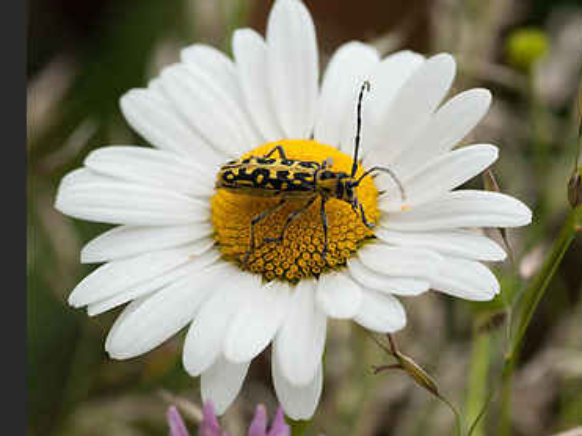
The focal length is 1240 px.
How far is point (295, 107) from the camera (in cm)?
13.5
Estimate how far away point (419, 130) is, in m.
0.12
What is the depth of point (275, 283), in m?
0.12
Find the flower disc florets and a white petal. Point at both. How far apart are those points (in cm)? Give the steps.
Flower disc florets: at (300, 229), depth ≈ 12.4 cm
White petal: at (126, 203), depth ≈ 12.6 cm
Difference across the image ≈ 1.8 cm
Depth difference = 12.6 - 12.4 = 0.2 cm
Distance = sqrt(difference across the image^2 + depth difference^2) = sqrt(1.8^2 + 0.2^2) = 1.8 cm
